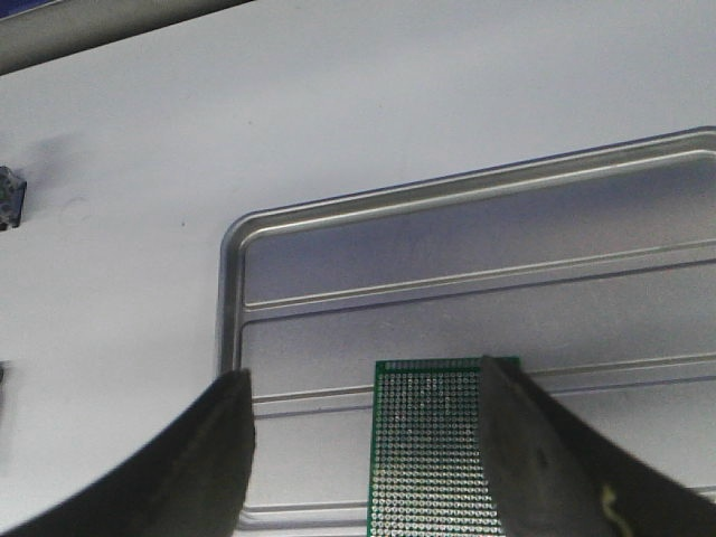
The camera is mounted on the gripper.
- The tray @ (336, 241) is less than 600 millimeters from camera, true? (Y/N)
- Y.
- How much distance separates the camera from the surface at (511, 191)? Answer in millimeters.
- Approximately 245 millimeters.
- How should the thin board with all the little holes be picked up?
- Gently, by its edges.
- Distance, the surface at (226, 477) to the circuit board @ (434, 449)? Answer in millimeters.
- Approximately 133 millimeters.
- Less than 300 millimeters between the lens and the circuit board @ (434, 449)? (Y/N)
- Y.
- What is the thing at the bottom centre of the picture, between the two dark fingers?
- It is a green perforated circuit board.
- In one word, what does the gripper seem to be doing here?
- Grasping
